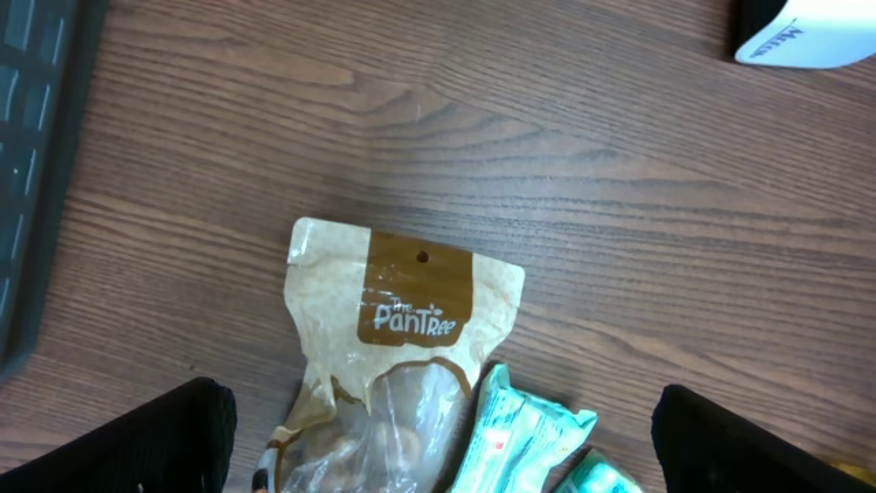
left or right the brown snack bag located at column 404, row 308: Left.
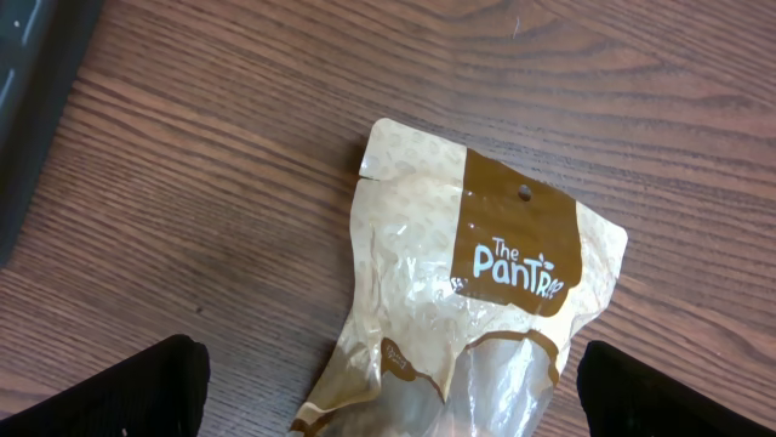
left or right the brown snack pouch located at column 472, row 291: Right.
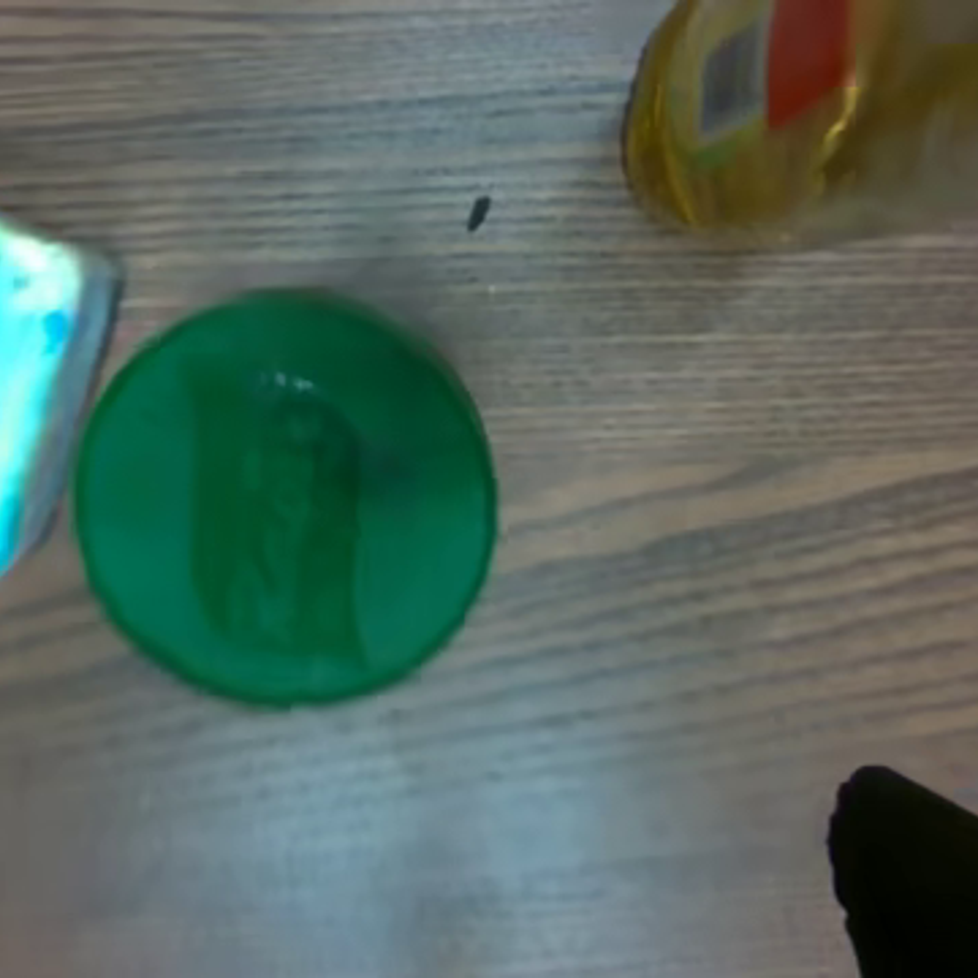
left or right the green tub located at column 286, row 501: Left.
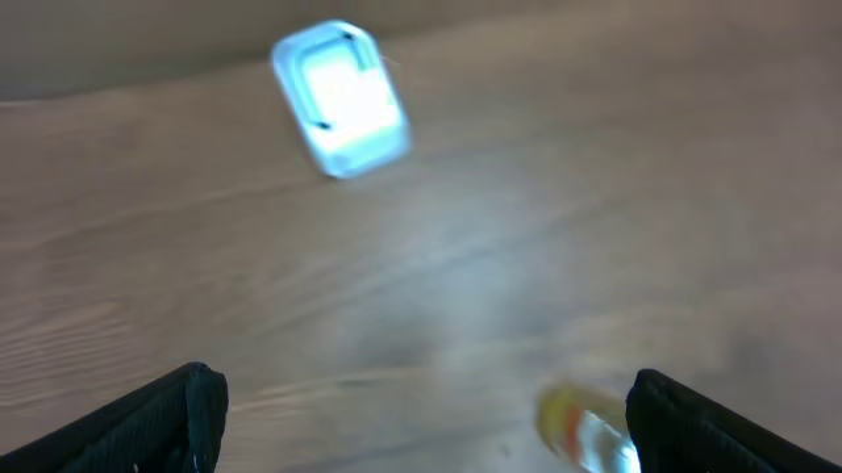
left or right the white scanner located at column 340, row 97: Left.
